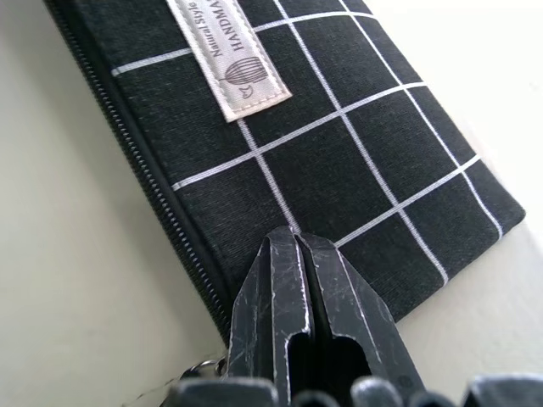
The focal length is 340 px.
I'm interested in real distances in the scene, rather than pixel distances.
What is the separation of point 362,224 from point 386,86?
0.058m

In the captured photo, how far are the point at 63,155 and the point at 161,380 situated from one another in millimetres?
79

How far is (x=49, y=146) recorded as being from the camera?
0.364ft

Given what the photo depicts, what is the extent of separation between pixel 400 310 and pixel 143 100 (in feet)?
0.336

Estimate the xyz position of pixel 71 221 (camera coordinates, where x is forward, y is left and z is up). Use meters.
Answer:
(0.105, 0.062, -0.006)

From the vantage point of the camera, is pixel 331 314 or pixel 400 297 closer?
pixel 331 314

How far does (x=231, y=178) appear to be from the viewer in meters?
0.101

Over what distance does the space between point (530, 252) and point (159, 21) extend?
17.9cm

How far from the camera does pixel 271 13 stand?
0.399ft

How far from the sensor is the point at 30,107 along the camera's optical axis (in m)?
0.113

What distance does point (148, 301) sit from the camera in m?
0.103

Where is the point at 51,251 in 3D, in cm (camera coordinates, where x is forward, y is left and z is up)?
(10.0, 6.5, -1.5)

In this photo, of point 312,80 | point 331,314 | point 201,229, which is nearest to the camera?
point 331,314

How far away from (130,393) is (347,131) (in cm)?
10.6

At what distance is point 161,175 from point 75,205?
1.37 inches

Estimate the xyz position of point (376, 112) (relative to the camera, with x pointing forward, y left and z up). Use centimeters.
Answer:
(12.5, -4.1, 3.4)

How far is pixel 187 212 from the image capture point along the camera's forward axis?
0.307ft

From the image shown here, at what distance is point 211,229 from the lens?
94 mm

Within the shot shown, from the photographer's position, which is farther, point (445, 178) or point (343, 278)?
point (445, 178)

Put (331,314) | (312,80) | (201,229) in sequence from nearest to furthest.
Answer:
(331,314) → (201,229) → (312,80)

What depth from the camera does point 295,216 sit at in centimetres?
10.4

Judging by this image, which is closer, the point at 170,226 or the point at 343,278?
the point at 343,278

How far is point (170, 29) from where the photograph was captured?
0.351ft
